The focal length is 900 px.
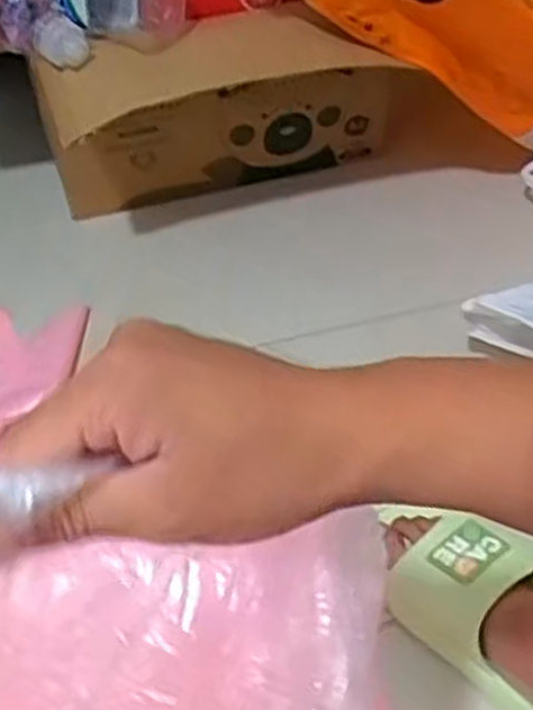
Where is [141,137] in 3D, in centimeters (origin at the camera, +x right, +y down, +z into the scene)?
(-14.1, -24.5, 100.3)

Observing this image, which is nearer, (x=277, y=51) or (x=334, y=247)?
(x=277, y=51)

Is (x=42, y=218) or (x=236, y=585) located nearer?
(x=236, y=585)

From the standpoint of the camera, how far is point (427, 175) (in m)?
1.093

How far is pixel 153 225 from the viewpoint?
3.498 ft

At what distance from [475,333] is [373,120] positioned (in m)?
0.327

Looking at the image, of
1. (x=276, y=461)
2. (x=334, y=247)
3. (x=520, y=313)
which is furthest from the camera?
(x=334, y=247)

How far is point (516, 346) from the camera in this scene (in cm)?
87.7

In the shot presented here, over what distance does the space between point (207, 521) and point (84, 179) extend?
84.8 centimetres

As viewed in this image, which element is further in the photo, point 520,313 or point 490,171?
point 490,171

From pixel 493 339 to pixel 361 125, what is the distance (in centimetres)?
34.7

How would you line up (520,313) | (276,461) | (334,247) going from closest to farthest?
(276,461) → (520,313) → (334,247)

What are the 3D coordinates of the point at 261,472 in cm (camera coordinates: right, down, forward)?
(-0.1, 3.3, 25.6)

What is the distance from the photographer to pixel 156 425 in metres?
0.250

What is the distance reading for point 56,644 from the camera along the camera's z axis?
0.278m

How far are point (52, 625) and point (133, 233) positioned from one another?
2.702ft

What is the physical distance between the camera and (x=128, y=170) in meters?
1.033

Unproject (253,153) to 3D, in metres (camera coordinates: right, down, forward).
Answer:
(-0.015, -0.242, 1.068)

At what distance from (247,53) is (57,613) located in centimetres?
65.0

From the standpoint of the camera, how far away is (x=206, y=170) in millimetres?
1073

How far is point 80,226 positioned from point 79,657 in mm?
855

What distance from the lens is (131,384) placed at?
251 millimetres

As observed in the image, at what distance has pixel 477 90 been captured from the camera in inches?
36.65
